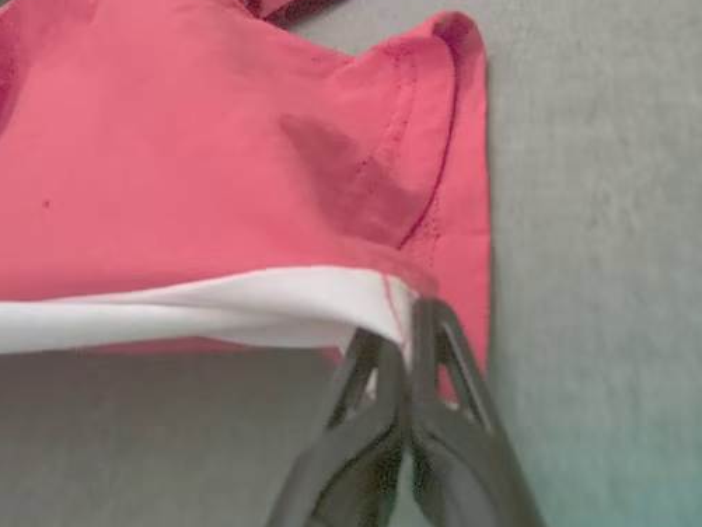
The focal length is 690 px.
**Question:** Which has the lower depth value, point 530,359 or point 359,45?
**Answer:** Point 530,359.

**Question:** ok so point 66,286 and point 35,104, which one is further away from the camera in this shot
**Answer:** Point 35,104.

**Question:** depth of point 146,377
A rough figure will do.
**Answer:** Approx. 16 centimeters.

